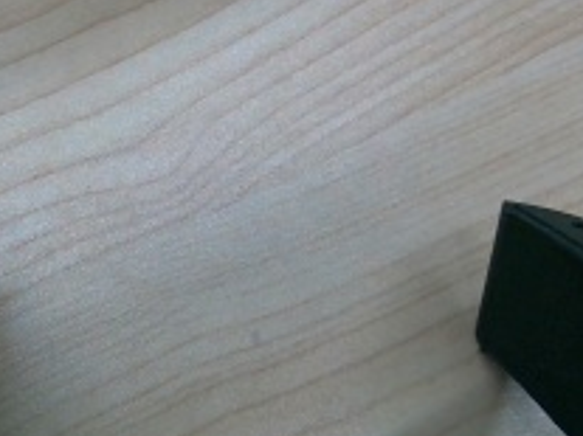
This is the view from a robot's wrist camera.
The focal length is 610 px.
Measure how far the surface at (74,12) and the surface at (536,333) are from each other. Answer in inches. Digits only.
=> 4.7
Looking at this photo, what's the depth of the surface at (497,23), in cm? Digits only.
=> 16.2
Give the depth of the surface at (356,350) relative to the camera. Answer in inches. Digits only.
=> 4.7
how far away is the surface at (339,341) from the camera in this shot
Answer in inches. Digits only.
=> 4.7
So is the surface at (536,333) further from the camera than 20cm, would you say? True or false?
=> False.
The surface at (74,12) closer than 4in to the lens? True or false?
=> False.
